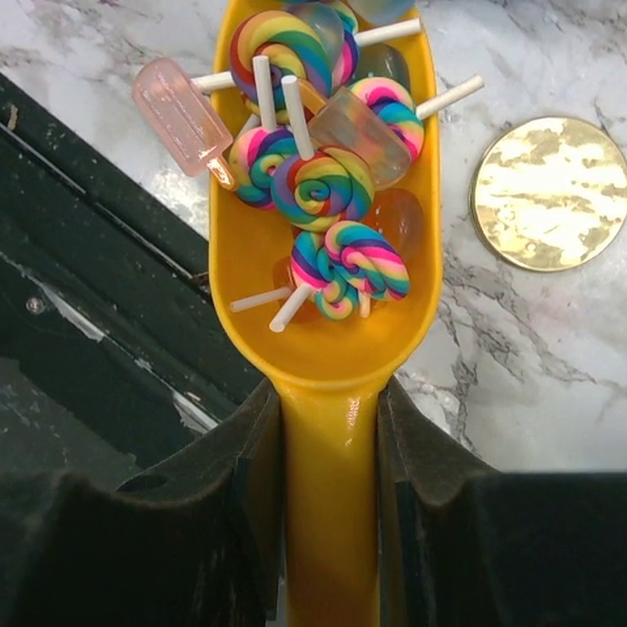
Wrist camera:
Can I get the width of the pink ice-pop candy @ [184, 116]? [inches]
0.6 in

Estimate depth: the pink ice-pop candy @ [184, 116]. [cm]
12.3 cm

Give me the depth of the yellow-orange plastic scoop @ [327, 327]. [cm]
14.0 cm

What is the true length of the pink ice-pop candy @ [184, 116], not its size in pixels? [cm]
3.6 cm

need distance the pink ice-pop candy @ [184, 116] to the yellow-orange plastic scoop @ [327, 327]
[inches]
2.5 in

